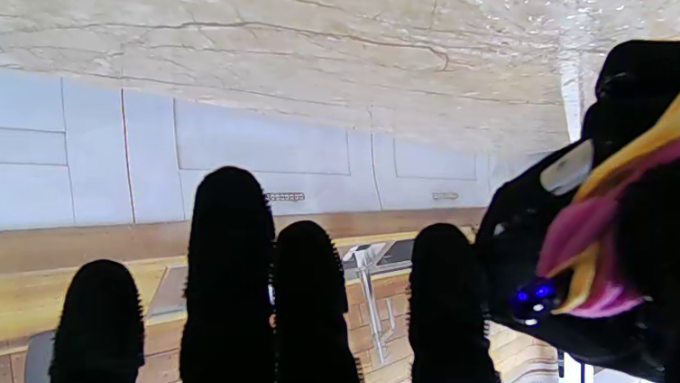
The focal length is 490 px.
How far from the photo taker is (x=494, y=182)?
3.132 feet

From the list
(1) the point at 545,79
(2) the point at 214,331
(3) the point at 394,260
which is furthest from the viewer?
(3) the point at 394,260

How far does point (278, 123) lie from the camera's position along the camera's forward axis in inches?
22.34

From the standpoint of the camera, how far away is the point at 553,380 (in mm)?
993

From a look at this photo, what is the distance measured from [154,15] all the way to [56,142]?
17.8 cm

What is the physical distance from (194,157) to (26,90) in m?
0.15

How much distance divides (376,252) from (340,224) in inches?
2.79

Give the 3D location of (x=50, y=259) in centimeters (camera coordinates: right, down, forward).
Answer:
(-22.7, 5.3, 37.0)

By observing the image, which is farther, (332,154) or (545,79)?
(332,154)

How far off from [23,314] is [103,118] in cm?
17.1

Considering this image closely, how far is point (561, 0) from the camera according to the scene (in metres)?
0.28

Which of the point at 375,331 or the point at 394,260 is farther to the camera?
the point at 394,260

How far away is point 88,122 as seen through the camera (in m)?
0.41

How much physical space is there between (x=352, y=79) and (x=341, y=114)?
0.13m

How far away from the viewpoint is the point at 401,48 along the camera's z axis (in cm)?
34.3

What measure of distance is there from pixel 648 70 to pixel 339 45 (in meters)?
0.22

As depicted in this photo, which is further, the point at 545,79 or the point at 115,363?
the point at 545,79

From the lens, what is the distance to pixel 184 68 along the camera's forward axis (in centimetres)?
36.2

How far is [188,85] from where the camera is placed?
404 millimetres

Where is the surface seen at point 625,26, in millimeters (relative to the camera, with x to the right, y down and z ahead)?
(175, -100, 322)

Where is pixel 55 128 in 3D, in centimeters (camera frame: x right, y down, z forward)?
(-22.7, -5.0, 38.8)

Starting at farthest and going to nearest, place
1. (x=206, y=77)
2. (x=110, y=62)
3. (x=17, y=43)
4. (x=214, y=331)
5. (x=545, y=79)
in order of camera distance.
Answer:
1. (x=545, y=79)
2. (x=206, y=77)
3. (x=110, y=62)
4. (x=17, y=43)
5. (x=214, y=331)

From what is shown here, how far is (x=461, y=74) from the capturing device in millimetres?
407
